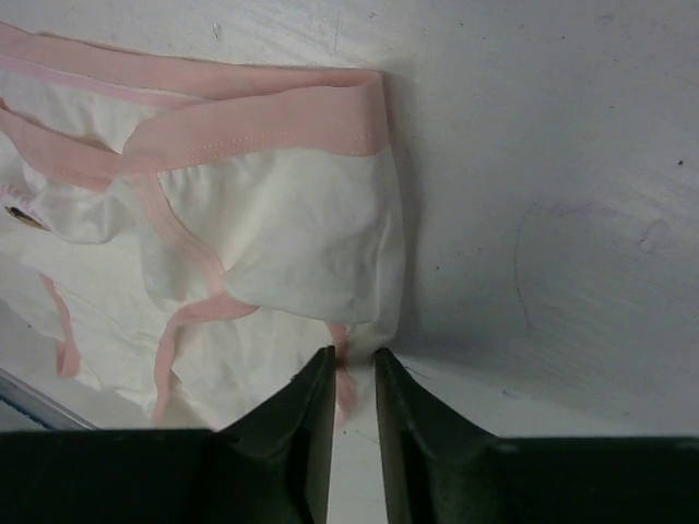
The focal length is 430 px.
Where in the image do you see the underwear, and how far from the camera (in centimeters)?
(296, 229), 12.1 centimeters

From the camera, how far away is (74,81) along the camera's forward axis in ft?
0.465

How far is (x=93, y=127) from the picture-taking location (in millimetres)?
151

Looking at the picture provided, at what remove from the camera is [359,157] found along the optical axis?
10.3 cm

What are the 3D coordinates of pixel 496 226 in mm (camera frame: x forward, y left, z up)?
(111, -36, 11)

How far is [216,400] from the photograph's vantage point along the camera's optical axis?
214 millimetres

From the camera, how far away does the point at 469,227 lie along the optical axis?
11.4cm

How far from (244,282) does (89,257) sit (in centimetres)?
9.9

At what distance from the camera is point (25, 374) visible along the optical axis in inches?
14.49

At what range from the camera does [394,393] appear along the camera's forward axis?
97 millimetres

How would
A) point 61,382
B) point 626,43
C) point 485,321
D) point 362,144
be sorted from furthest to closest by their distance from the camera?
point 61,382 > point 485,321 > point 362,144 > point 626,43

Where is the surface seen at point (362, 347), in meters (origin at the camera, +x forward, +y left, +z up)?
(0.149, -0.001, -0.027)

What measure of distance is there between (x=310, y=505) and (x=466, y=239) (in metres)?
0.078

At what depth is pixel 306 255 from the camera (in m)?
0.122

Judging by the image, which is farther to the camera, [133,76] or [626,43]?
[133,76]

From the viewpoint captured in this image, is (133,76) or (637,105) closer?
(637,105)

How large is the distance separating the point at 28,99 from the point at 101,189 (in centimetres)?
4.8

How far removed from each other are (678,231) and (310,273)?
90 millimetres
